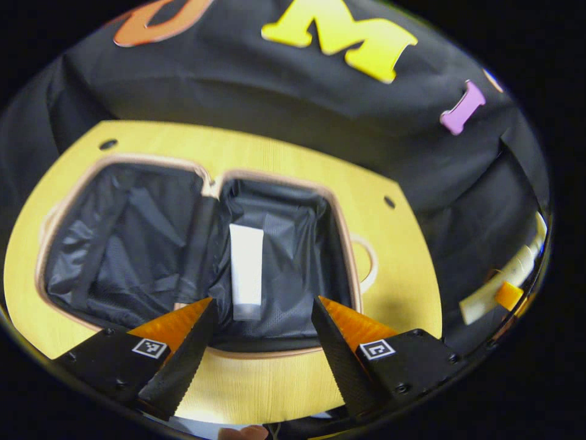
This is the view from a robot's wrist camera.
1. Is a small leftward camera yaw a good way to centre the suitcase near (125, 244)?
yes
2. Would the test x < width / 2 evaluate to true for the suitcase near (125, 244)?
yes
